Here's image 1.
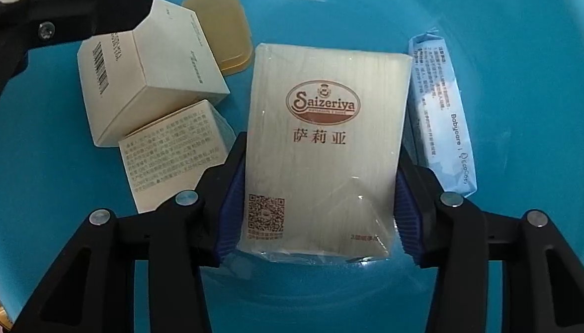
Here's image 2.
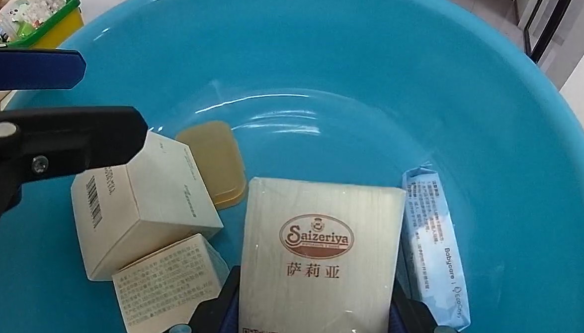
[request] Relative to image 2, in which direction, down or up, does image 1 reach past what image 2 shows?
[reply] down
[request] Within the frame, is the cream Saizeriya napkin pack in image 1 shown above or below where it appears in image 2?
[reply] above
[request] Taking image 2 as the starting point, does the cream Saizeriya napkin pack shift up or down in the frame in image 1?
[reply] up
